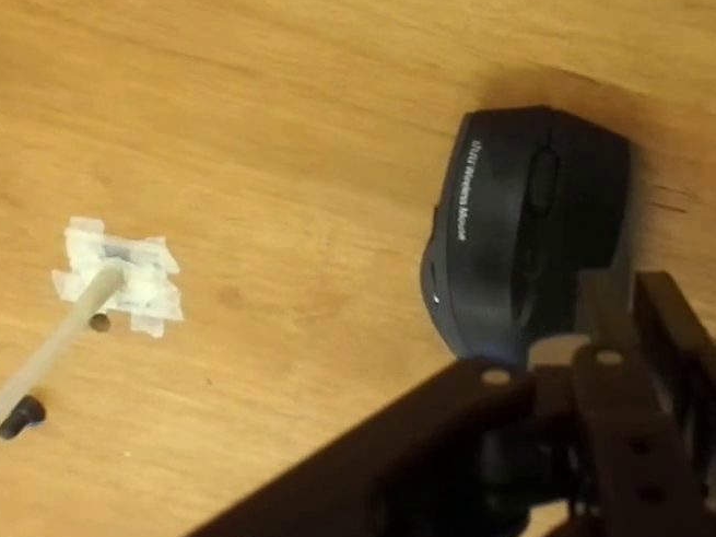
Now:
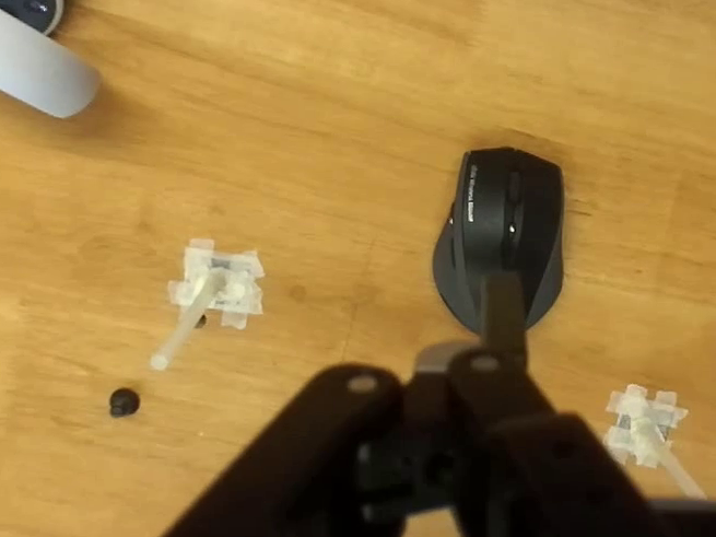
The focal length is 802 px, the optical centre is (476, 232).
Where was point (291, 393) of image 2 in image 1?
[236, 419]
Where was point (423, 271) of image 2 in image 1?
[408, 279]
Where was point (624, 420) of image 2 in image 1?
hidden
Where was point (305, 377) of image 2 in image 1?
[253, 403]
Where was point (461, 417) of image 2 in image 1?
on the gripper
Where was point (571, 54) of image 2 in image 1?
out of view
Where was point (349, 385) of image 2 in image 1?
on the gripper
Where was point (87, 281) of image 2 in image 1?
out of view
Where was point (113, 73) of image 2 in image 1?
out of view
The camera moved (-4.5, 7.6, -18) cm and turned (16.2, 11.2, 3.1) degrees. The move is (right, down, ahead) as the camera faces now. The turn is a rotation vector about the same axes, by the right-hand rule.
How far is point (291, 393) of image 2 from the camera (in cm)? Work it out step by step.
Match in image 1: (236, 419)
Lens distortion: small
Without the rotation = (236, 419) rotated by (-16.2, -11.2, -3.1) degrees = (27, 735)
Disparity in y = 735 - 393 = 342 px
Pixels from centre = 735 - 232 = 503 px
Depth = (focal length × move down - pixels from centre × move ahead) / disparity = (802 × 7.6 - 503 × (-18)) / 342 = (6095.2 - (-9054)) / 342 = 15149.2 / 342 = 44.3 cm
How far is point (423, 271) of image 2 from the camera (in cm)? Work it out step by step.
Match in image 1: (408, 279)
Lens distortion: small
Without the rotation = (408, 279) rotated by (-16.2, -11.2, -3.1) degrees = (244, 533)
Disparity in y = 533 - 271 = 262 px
Pixels from centre = 533 - 232 = 301 px
Depth = (focal length × move down - pixels from centre × move ahead) / disparity = (802 × 7.6 - 301 × (-18)) / 262 = (6095.2 - (-5418)) / 262 = 11513.2 / 262 = 43.9 cm
